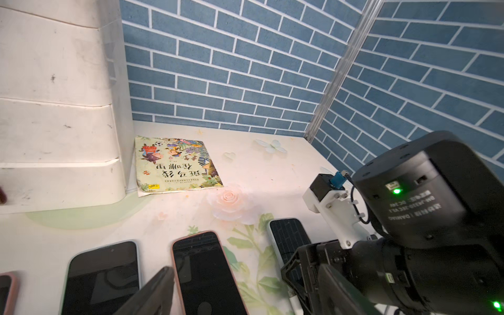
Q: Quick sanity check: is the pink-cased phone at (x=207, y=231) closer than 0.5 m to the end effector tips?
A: Yes.
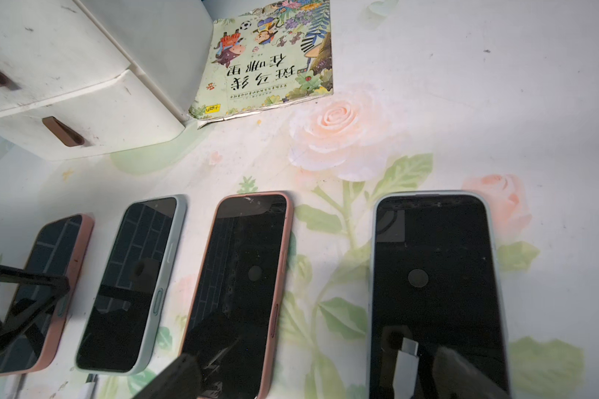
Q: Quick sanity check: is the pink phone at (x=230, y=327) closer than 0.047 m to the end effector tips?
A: No.
